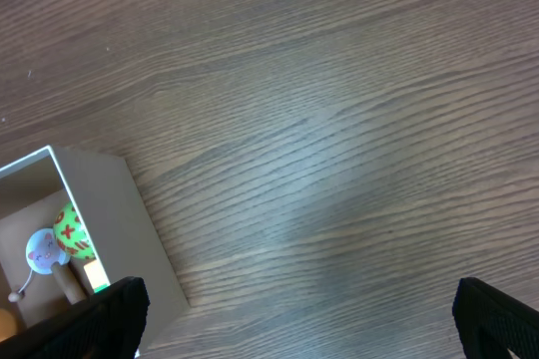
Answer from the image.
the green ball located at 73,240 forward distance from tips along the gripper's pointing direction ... 17.3cm
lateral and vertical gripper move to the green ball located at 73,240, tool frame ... left by 20.7cm / down by 10.5cm
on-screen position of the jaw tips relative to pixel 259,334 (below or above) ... above
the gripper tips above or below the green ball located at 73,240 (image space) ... below
